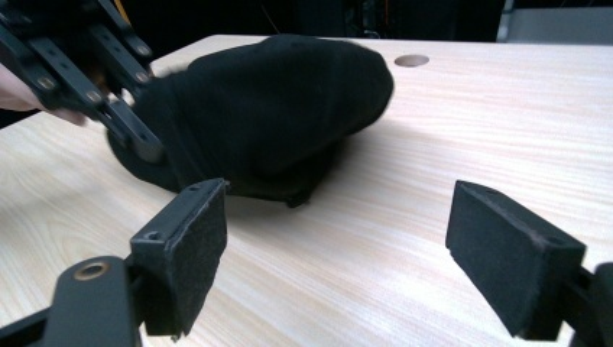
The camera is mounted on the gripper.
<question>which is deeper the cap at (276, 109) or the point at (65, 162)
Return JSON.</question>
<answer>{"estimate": "point at (65, 162)"}</answer>
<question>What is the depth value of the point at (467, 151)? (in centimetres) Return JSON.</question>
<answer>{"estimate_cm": 28.3}</answer>
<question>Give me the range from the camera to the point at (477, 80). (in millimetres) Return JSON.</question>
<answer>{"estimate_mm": 381}</answer>
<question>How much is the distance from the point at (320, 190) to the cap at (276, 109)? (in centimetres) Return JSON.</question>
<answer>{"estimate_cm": 9.9}</answer>
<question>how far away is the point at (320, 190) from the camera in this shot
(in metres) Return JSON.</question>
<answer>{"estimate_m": 0.277}</answer>
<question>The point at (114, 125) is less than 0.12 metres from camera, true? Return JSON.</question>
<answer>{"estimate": false}</answer>
